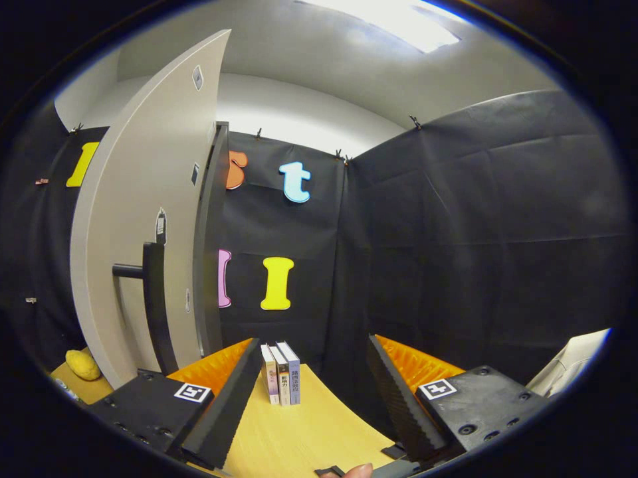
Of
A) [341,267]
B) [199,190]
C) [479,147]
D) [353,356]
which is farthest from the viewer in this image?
[341,267]

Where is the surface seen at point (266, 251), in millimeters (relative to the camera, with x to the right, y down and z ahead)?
(-160, 42, 627)

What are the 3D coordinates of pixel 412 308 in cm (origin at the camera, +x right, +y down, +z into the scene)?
(21.7, 18.0, 43.3)

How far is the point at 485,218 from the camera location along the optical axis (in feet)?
1.013

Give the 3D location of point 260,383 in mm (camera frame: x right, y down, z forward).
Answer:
(-127, 362, 353)

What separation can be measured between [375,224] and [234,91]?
1045 mm

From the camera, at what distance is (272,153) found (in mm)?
661

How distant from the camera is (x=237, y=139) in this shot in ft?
1.947

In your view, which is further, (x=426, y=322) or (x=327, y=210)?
(x=327, y=210)

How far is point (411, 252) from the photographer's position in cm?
46.8

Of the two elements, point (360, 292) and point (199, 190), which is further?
point (360, 292)

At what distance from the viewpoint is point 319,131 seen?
0.881 metres

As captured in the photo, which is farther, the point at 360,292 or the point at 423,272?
the point at 360,292

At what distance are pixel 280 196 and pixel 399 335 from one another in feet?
1.886

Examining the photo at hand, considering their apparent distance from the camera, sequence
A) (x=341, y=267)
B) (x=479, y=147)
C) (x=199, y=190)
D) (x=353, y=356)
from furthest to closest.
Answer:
(x=341, y=267), (x=353, y=356), (x=479, y=147), (x=199, y=190)

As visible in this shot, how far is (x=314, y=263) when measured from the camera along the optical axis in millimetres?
710

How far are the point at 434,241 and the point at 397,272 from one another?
0.441 ft

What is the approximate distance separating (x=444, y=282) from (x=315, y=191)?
0.540 meters

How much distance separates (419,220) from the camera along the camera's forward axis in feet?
1.501

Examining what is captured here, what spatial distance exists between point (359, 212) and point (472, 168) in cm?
40.6

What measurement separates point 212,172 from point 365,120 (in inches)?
47.40

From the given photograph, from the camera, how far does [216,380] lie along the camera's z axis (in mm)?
73

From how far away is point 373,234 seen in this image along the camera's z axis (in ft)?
1.989
